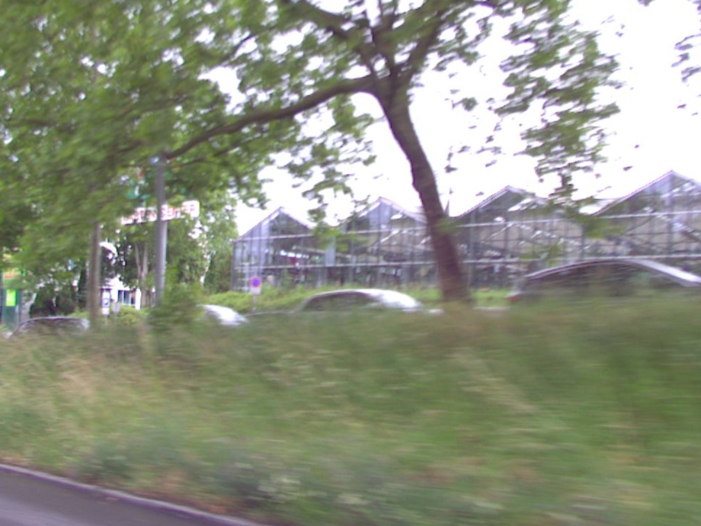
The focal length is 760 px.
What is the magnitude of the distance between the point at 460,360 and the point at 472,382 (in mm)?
1005

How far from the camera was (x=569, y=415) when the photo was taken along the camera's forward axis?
7.39 metres

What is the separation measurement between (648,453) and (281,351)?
18.8 feet

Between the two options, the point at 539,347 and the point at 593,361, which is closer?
the point at 593,361

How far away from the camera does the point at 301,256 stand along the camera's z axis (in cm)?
4293

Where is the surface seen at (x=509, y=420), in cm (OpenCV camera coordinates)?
(152, 147, 730)

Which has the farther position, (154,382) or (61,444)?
(154,382)

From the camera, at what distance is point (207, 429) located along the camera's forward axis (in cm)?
845

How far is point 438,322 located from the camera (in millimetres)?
9762

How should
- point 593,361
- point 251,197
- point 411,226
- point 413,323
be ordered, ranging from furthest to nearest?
point 411,226, point 251,197, point 413,323, point 593,361

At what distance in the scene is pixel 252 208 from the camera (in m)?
21.2

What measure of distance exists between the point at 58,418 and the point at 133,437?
4.25 ft

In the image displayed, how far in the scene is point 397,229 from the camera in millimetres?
36391

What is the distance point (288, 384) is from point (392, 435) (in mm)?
2002

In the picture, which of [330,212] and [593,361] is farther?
[330,212]

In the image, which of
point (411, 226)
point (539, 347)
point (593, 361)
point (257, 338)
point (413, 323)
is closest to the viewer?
point (593, 361)

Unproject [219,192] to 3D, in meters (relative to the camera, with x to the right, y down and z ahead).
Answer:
(-3.83, -1.98, 22.18)

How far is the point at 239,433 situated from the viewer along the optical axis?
831 cm

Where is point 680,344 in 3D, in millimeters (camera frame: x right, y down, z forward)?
(3359, 821, 7856)

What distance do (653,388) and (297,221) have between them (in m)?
30.6

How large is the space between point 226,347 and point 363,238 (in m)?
4.92

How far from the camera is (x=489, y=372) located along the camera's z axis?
828cm

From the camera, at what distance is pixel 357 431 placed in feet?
26.9
